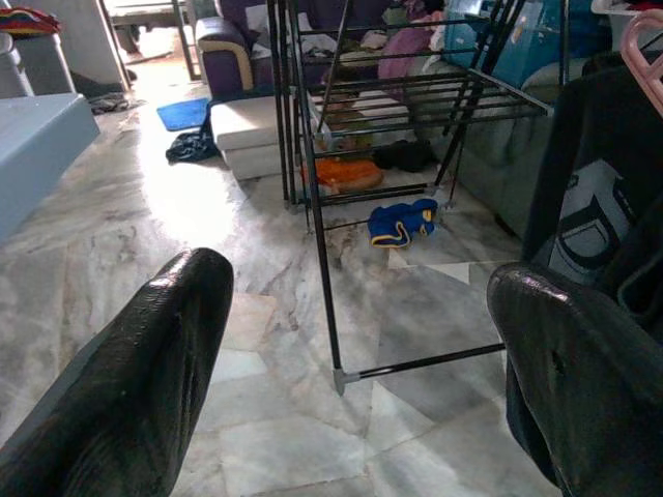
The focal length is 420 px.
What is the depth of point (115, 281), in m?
1.27
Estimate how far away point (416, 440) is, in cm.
85.7
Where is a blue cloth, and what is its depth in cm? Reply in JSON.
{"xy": [402, 223], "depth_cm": 139.4}
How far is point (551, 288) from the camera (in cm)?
8.0
